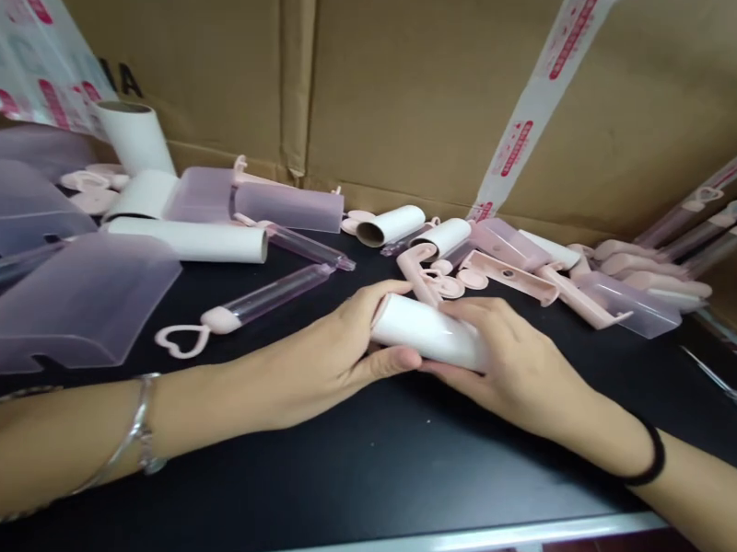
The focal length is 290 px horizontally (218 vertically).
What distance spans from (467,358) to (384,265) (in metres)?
0.242

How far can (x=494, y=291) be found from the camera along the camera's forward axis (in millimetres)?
349

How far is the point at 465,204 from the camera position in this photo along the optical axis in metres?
0.444

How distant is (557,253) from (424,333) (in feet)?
1.139

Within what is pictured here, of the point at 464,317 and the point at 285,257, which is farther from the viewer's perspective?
the point at 285,257

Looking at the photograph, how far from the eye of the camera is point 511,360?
0.573ft

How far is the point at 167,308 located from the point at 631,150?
59.7 centimetres

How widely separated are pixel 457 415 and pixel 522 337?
95 mm

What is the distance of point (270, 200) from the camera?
1.338ft

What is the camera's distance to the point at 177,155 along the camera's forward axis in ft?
1.413

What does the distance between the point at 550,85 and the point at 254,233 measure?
0.400m

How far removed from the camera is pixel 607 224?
17.49 inches

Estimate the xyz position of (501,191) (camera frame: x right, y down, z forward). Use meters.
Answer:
(0.206, -0.172, 0.413)

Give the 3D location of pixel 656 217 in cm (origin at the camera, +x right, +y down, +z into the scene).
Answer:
(52.6, -14.2, 44.2)

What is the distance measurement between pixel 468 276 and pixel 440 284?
54 millimetres

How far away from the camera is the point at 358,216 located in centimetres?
43.5

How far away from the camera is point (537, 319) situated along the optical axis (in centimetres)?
32.7

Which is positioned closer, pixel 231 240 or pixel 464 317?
pixel 464 317

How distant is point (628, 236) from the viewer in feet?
1.563

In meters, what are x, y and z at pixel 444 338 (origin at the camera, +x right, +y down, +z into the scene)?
(0.056, 0.059, 0.205)
